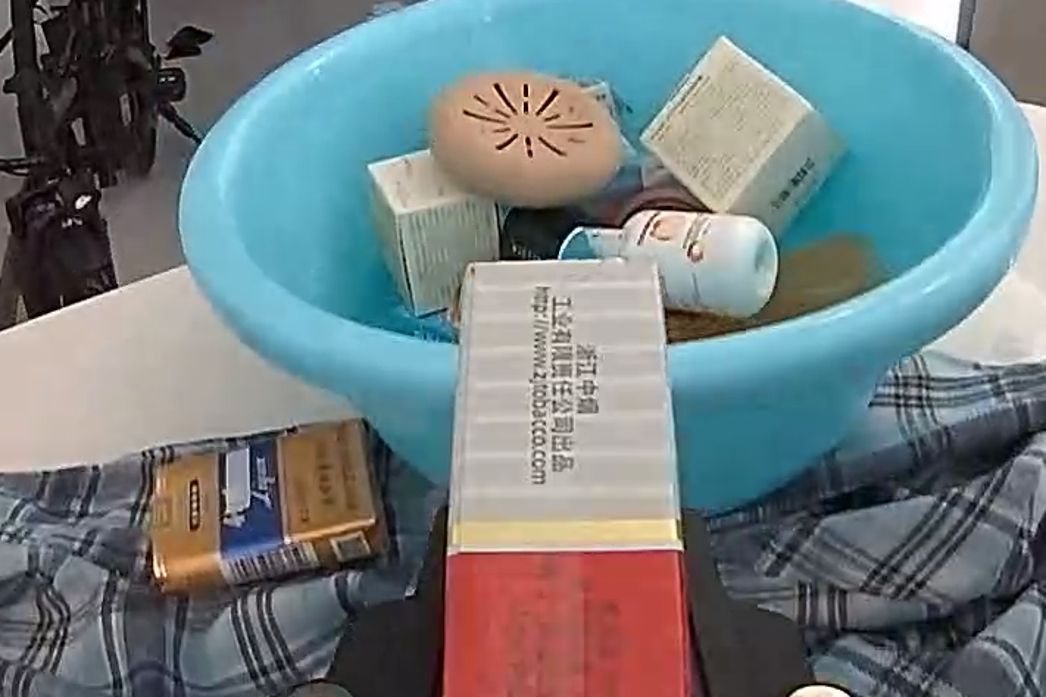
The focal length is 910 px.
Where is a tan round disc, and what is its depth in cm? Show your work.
Position in the image: (523, 141)
Edges: (430, 138), (620, 138)
Apparent size = 620 − 430 = 190 px
Real size ≈ 7.8 cm
Distance from the camera = focal length × real size / apparent size = 910 × 7.8 / 190 = 37.4 cm
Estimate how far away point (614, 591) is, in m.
0.08
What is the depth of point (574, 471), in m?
0.09
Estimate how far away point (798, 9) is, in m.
0.40
